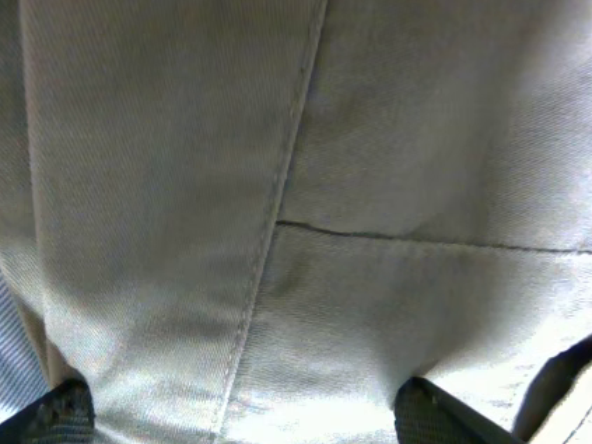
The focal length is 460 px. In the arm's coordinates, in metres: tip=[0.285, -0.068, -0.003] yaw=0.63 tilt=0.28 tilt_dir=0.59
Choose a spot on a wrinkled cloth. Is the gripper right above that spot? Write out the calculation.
Wrinkled cloth: pixel (311, 186)
Spot straight below the gripper: (239, 402)
Offset right in the image ≈ 0.013 m
Offset up in the image ≈ 0.046 m
Image right, in the arm's axes = (cos(yaw), sin(yaw)) = (cos(0.63), sin(0.63)) = (0.808, 0.589)
Image up, in the arm's axes = (-sin(yaw), cos(yaw)) = (-0.589, 0.808)
Move = offset right × image right + offset up × image up = 0.013 × (0.808, 0.589) + 0.046 × (-0.589, 0.808) = (-0.017, 0.045) m
New position = tip + move = (0.285, -0.068) + (-0.017, 0.045) = (0.268, -0.023) m
Length of the move = √((-0.017)² + 0.045²) = 0.048 m
Lined up (within 0.02 m)? 0.048 ≥ 0.02, so no
